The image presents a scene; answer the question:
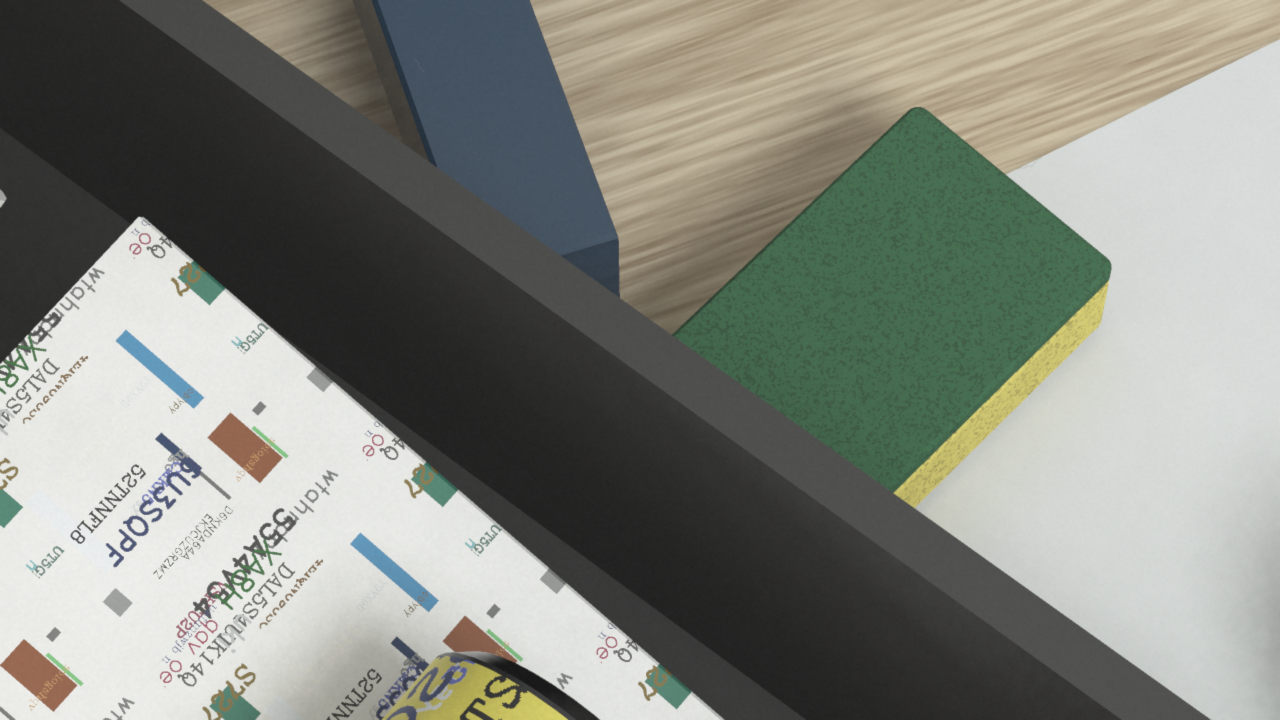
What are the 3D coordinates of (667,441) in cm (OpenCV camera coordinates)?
(0.5, 1.6, 92.6)

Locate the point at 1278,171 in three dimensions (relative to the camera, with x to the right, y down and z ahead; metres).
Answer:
(0.146, -0.043, 1.061)

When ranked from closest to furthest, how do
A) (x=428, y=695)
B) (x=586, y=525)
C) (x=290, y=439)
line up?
(x=428, y=695) → (x=290, y=439) → (x=586, y=525)

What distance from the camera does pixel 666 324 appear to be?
3.432ft

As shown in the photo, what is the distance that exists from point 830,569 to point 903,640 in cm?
2.1

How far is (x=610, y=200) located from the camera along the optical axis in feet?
3.48

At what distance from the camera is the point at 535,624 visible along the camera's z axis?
0.93m

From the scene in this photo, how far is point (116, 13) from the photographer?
3.120 ft

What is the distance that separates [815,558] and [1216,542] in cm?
13.7

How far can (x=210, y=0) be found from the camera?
108.2cm

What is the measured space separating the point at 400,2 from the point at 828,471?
194 mm

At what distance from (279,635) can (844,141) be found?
0.22m

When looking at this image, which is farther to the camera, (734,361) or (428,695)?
(734,361)

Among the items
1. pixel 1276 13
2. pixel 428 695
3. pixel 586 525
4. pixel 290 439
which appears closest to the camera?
pixel 428 695

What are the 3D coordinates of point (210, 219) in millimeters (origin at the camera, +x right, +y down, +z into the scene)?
(-94, -31, 1012)

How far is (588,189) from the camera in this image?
101.7cm

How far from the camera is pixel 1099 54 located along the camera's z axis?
1.07 m

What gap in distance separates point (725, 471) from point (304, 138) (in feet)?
0.36

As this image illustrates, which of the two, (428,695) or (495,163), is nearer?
(428,695)

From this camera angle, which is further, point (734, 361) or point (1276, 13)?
point (1276, 13)

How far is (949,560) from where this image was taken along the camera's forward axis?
2.921 ft

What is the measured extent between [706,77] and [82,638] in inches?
9.39

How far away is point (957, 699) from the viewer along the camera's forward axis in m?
0.93
